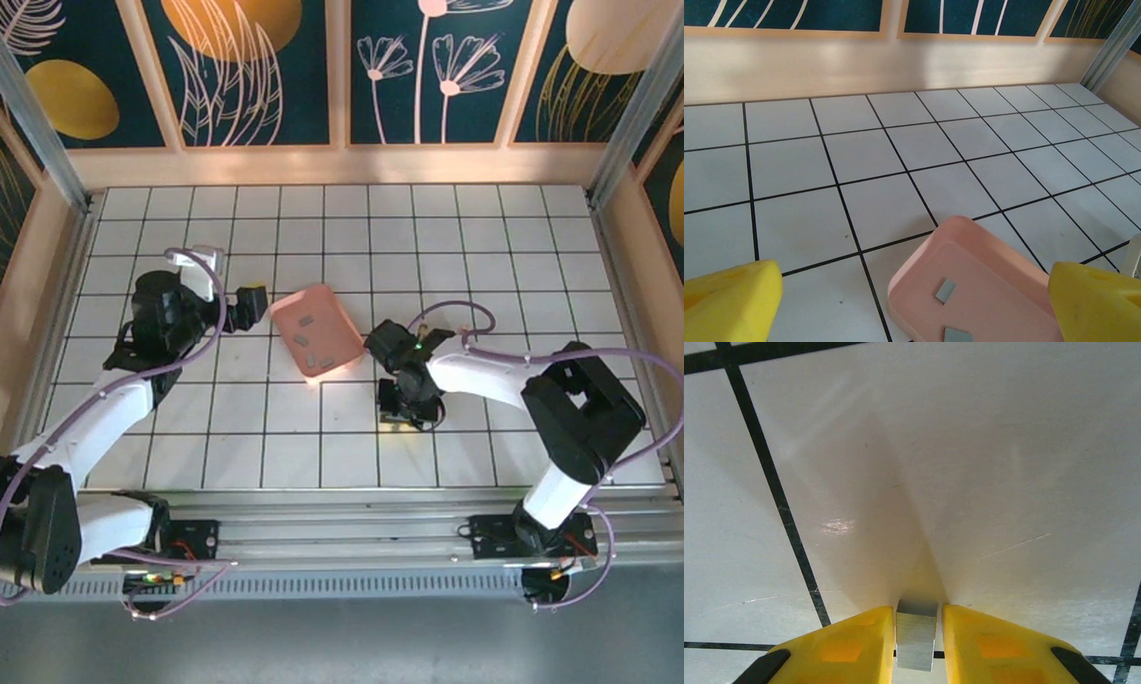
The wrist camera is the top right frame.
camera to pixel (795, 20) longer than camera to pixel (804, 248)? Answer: yes
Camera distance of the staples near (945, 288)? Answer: I'd estimate 29.4 cm.
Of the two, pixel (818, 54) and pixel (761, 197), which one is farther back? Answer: Looks like pixel (818, 54).
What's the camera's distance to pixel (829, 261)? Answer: Looks like 29.6 cm.
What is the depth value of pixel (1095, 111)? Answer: Close to 66.0 cm.
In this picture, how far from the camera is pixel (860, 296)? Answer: It's about 27.7 cm away.
